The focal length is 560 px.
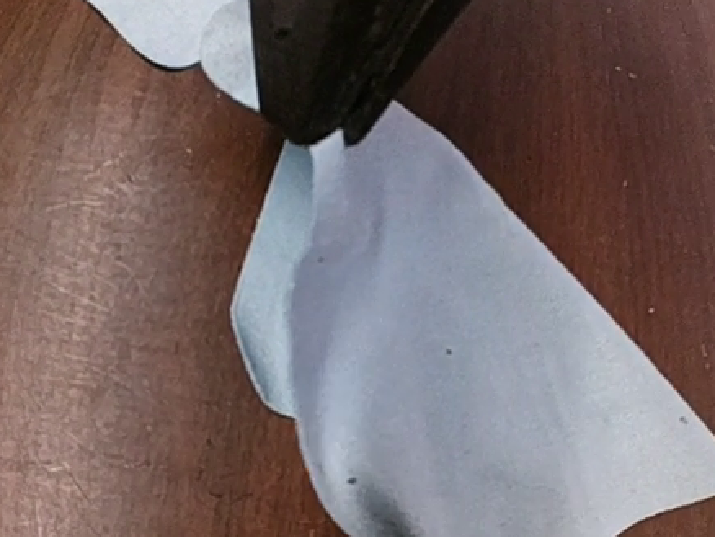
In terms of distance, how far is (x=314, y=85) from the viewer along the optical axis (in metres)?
0.070

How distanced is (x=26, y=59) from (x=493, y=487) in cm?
14.8

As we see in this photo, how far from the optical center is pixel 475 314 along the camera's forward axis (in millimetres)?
117

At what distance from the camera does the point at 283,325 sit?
0.108 metres

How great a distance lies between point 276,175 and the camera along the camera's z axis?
120 millimetres

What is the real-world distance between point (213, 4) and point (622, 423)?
0.148 m

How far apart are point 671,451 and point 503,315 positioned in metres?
0.061

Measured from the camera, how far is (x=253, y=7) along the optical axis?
0.077 m

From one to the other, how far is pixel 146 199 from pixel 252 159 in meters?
0.025

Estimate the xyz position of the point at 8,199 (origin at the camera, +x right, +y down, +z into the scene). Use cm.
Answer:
(-7.7, -1.5, 10.6)

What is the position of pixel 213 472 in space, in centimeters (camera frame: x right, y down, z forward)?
(-2.9, 3.9, 10.0)

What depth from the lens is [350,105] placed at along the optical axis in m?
0.074

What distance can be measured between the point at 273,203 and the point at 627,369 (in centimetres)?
9.3

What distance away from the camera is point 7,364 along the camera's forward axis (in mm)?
97

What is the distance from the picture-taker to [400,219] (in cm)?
11.6

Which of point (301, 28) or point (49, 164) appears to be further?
point (49, 164)

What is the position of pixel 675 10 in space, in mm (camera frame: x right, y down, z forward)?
(123, -105, 178)

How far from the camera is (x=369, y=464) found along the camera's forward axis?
4.00 inches

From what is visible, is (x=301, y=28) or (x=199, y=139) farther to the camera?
(x=199, y=139)

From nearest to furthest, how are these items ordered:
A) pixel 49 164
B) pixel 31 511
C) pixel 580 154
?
1. pixel 31 511
2. pixel 49 164
3. pixel 580 154

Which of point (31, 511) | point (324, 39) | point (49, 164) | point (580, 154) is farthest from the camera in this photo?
point (580, 154)

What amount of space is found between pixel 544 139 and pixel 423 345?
69 millimetres
